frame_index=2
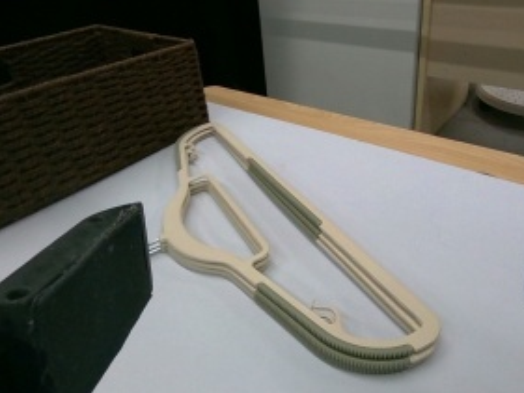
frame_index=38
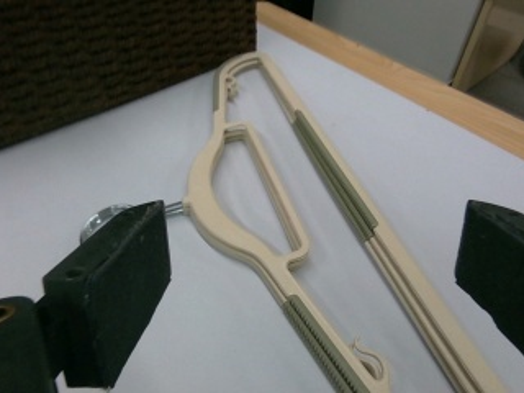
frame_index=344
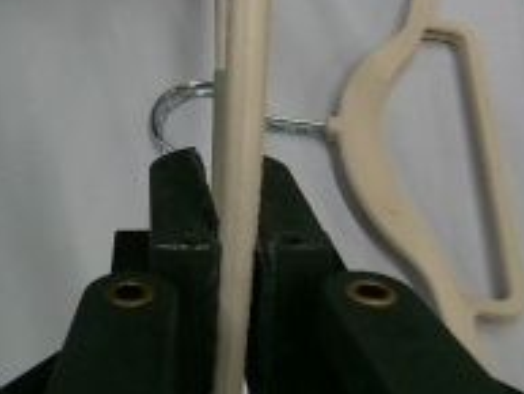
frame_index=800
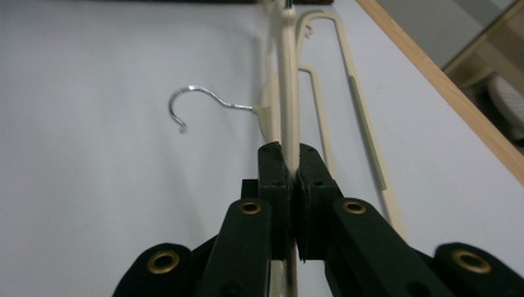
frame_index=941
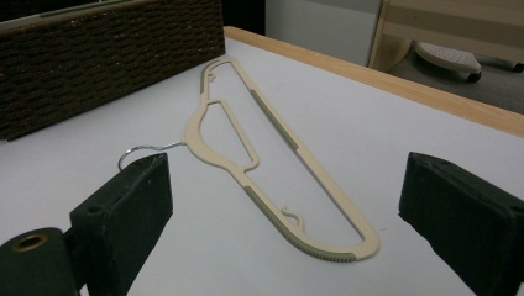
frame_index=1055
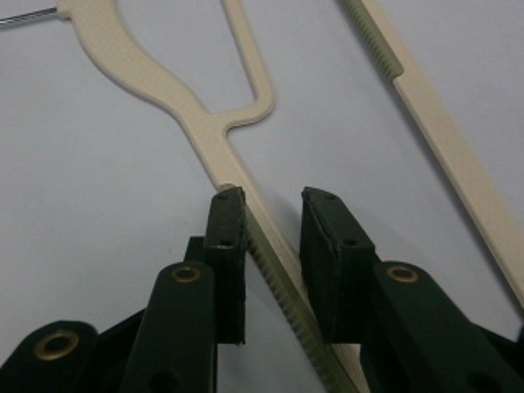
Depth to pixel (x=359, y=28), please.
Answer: Roughly 14.4cm
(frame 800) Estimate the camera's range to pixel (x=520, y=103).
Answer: Roughly 140.4cm
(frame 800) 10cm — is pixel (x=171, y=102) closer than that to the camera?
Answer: No
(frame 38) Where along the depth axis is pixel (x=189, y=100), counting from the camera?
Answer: Roughly 39.0cm
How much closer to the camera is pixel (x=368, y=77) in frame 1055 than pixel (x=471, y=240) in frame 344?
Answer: 13.0cm
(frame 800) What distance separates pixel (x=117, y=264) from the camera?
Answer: Roughly 16.4cm
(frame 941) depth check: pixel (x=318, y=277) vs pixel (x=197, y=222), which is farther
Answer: Pixel (x=197, y=222)
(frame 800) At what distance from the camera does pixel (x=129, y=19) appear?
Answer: Roughly 28.2cm
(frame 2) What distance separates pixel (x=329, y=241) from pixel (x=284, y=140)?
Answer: Roughly 20.9cm
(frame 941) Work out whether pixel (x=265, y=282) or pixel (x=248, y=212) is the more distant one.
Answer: Pixel (x=248, y=212)
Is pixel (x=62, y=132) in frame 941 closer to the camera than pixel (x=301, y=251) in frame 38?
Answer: No
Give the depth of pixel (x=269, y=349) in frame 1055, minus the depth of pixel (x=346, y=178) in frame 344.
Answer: -17.9cm
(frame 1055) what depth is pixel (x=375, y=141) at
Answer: Roughly 11.5cm
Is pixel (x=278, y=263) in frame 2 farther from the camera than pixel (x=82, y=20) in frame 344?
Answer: Yes
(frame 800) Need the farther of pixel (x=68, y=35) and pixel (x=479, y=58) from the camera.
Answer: Pixel (x=479, y=58)
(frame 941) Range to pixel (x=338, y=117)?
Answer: Roughly 36.1cm
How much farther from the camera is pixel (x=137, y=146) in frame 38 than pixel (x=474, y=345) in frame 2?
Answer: 8.9cm
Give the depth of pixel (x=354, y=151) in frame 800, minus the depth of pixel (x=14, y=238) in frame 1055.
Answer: 17.3cm
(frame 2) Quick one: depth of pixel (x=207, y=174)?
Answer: Roughly 47.1cm
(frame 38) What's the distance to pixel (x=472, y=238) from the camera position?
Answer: Roughly 8.8cm
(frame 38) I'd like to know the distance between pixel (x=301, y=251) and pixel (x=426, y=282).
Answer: Roughly 8.6cm
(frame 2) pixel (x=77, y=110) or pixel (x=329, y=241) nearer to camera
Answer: Pixel (x=329, y=241)
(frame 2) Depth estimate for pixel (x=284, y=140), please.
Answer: Roughly 52.8cm
